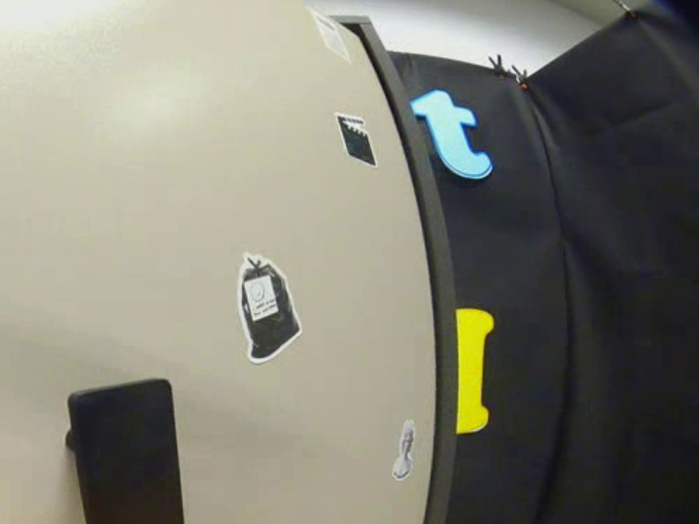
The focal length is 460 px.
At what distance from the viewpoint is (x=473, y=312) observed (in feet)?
3.195

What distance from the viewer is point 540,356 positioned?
3.297ft

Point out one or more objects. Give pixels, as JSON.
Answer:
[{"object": "black door handle", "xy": [131, 516]}, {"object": "white shoe cabinet door", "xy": [173, 236]}]

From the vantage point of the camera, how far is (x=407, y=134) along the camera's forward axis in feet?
1.221

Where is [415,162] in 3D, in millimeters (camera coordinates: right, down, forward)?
(59, -92, 369)

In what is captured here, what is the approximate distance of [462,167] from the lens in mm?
1034

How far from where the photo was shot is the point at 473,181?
40.81 inches

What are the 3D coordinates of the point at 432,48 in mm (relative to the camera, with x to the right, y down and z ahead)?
(300, -675, 1152)

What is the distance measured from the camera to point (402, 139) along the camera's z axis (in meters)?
0.373

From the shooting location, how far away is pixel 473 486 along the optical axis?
920 mm

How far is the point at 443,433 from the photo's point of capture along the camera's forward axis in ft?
1.148
